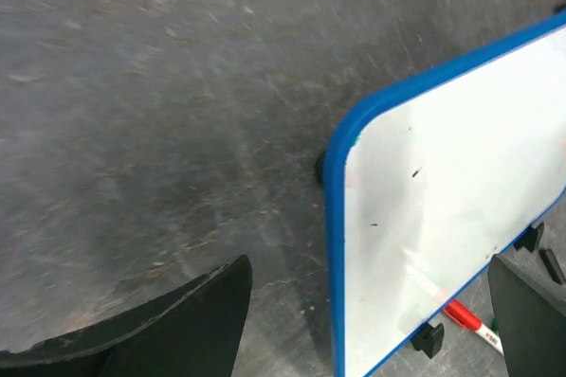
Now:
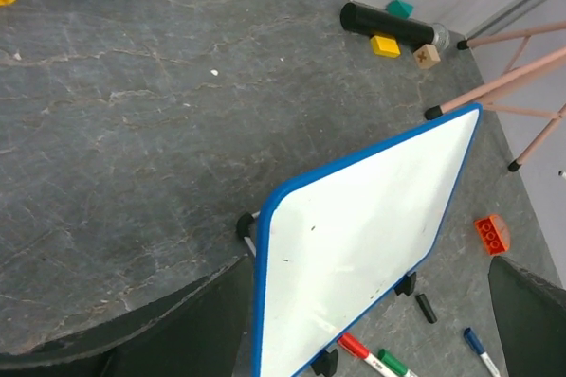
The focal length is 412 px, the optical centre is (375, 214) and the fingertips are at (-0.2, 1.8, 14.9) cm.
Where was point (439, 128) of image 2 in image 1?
out of view
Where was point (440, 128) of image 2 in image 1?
out of view
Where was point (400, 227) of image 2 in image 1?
[526, 163]
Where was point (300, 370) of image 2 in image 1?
[396, 348]
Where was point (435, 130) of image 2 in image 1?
out of view
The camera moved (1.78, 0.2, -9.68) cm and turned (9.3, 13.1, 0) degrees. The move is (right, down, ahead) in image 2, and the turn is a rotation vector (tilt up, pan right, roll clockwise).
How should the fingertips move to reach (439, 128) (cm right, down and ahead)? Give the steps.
Match in image 1: out of view, so can't triangulate
Depth ≈ 35.6 cm
Right of the camera = (x - centre x) · depth / focal length = (439 - 375) · 35.6 / 412 = 5.5 cm
Down from the camera = (y - centre y) · depth / focal length = (128 - 214) · 35.6 / 412 = -7.4 cm
From the fingertips = (right, down, depth) - fingertips = (5.5, -7.4, 35.6) - (-0.2, 1.8, 14.9) = (5.7, -9.2, 20.7) cm
Would the fingertips close on that exact spot? no
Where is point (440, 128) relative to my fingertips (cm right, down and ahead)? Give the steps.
Match in image 1: out of view, so can't triangulate
Depth ≈ 35.6 cm
Right of the camera = (x - centre x) · depth / focal length = (440 - 375) · 35.6 / 412 = 5.6 cm
Down from the camera = (y - centre y) · depth / focal length = (128 - 214) · 35.6 / 412 = -7.4 cm
From the fingertips = (right, down, depth) - fingertips = (5.6, -7.4, 35.6) - (-0.2, 1.8, 14.9) = (5.8, -9.2, 20.7) cm
Would the fingertips close on that exact spot? no
